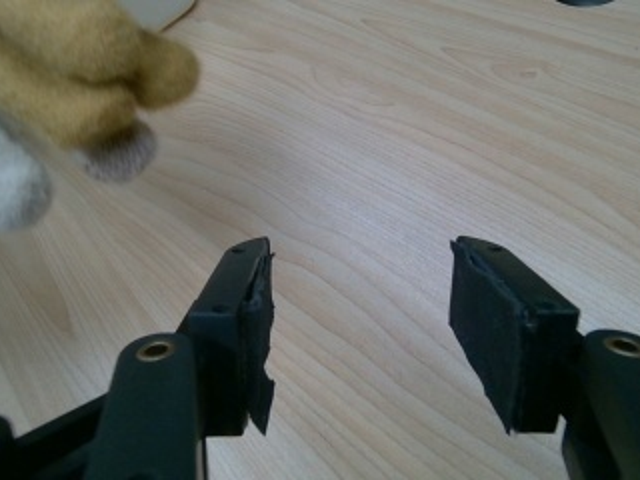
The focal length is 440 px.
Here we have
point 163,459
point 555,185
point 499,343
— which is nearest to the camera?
point 163,459

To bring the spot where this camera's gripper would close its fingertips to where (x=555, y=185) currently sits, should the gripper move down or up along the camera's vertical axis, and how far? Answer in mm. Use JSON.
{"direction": "up", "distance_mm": 35}

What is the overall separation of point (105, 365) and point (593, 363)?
229mm

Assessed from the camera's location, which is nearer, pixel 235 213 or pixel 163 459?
pixel 163 459

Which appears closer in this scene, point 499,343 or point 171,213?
point 499,343

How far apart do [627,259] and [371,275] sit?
11.8cm

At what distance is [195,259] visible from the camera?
25.1 centimetres

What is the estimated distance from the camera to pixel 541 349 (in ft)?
0.23

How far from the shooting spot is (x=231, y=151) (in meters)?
0.29

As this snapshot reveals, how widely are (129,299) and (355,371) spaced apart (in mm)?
136

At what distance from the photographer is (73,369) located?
0.755 feet

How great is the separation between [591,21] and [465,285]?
28.4 centimetres

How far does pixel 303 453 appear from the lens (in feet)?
0.60

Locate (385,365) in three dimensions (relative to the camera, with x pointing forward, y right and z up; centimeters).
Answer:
(19.5, 2.9, -5.6)

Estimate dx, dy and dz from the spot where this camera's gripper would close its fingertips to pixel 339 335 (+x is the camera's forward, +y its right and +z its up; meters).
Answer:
(0.095, -0.001, -0.039)

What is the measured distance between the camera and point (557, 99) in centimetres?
25.4

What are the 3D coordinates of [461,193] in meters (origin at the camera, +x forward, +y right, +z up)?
(0.234, 0.076, 0.025)

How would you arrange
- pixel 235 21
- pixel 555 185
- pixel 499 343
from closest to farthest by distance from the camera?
1. pixel 499 343
2. pixel 555 185
3. pixel 235 21

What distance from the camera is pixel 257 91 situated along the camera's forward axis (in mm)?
320

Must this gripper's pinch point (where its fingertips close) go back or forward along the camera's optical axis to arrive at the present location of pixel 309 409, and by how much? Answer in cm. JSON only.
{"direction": "forward", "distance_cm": 8.0}

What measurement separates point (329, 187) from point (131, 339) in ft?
0.45

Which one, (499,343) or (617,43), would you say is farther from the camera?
(617,43)

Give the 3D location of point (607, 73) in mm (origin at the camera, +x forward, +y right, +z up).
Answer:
(256, 172, 100)

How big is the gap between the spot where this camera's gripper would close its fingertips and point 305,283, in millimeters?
117

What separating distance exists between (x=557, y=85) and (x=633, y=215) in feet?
0.32

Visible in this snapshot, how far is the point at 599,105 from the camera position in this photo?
9.65 inches

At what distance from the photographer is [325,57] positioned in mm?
324
